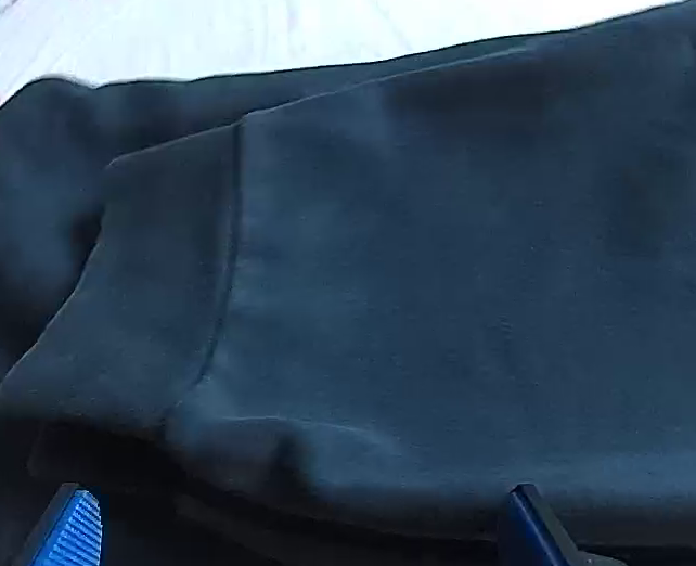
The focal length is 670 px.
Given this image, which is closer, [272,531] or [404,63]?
[272,531]

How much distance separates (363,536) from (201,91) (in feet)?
0.664

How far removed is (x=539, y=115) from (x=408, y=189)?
0.050 m

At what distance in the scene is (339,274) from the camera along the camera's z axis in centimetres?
19.1

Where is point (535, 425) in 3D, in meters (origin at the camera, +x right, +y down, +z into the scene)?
(0.044, 0.033, 0.150)

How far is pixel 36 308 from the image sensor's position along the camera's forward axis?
0.223 meters

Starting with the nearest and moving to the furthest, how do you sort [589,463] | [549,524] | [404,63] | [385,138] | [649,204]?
[549,524], [589,463], [649,204], [385,138], [404,63]

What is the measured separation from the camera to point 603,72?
204mm

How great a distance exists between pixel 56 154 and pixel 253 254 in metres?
0.129

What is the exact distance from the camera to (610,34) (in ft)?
0.686

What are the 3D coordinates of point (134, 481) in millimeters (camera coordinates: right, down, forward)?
(-59, 55, 174)

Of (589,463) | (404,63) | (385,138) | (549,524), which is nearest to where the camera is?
(549,524)

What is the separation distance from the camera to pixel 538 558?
0.092 m

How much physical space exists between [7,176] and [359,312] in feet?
0.604

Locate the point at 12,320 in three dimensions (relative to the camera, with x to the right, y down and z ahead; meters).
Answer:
(-0.124, 0.013, 0.226)

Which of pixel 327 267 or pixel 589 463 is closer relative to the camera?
pixel 589 463

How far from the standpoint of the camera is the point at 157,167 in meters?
0.232

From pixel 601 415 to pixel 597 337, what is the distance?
0.021m

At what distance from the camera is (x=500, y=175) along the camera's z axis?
0.196 meters

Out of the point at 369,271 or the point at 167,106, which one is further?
the point at 167,106

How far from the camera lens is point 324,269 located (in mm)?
193

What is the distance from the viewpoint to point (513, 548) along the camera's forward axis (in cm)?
10.2

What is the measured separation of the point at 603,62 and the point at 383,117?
7.8cm
